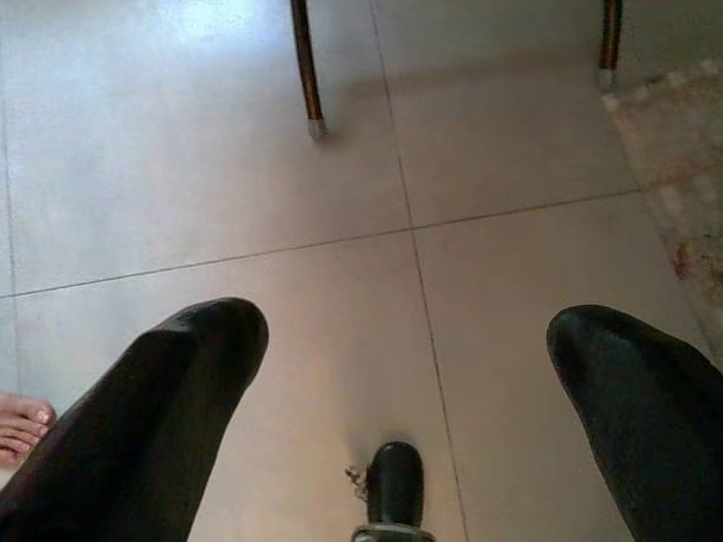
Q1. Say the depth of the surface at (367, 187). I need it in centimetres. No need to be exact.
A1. Close to 69 cm.

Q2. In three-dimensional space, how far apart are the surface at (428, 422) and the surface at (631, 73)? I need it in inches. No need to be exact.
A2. approx 23 in

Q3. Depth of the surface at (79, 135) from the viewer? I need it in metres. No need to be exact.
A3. Approximately 0.74 m.

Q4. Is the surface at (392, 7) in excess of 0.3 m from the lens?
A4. yes

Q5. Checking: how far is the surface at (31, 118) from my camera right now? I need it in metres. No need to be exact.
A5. It's about 0.75 m away.

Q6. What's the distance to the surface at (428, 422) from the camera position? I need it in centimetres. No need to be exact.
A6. About 65 cm.

